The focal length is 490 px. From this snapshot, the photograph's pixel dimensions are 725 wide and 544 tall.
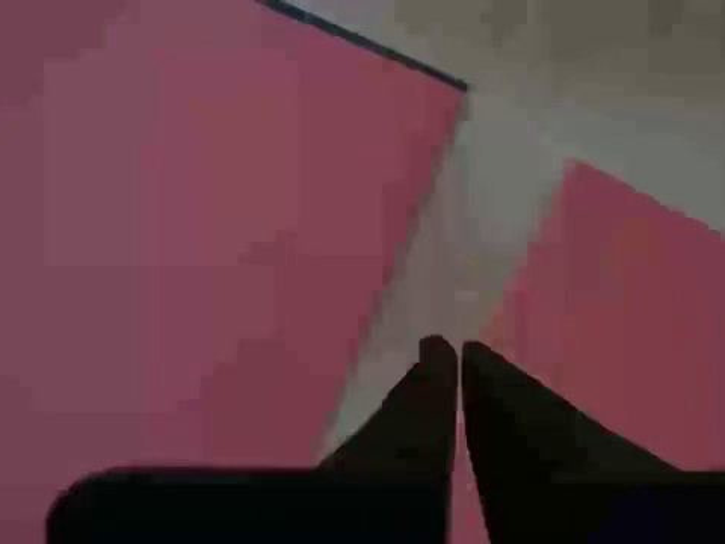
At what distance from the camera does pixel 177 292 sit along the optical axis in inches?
6.94

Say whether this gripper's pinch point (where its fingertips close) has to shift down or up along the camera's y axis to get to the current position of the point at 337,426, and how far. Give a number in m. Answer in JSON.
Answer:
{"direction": "down", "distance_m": 0.035}

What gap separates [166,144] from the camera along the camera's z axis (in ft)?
0.576

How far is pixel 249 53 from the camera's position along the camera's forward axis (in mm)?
174

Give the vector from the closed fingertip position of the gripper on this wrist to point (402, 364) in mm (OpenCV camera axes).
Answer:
(-6, 13, 67)

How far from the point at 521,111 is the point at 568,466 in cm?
14.6

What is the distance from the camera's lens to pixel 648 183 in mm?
170

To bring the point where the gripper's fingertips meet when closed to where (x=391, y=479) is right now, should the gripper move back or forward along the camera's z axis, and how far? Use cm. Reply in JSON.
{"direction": "back", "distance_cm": 7.4}

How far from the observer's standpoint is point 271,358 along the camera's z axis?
176 mm

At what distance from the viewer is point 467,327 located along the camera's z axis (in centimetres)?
17.3

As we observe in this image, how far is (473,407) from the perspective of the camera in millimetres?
88

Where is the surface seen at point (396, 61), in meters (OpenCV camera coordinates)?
(0.012, -0.074, 0.172)

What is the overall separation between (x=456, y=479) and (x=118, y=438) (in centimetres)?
12.0

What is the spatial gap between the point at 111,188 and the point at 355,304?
9.3 centimetres

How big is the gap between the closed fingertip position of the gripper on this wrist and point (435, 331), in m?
0.066

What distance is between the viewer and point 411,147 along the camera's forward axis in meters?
0.173

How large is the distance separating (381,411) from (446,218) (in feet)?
0.370

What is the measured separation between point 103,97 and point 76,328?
0.080 metres

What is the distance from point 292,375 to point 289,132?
85mm

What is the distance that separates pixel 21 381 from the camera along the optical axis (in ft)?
0.586

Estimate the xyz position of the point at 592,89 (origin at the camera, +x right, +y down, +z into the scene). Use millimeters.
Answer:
(84, -66, 170)

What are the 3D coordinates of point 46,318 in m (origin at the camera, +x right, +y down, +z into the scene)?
(-0.108, 0.016, 0.178)
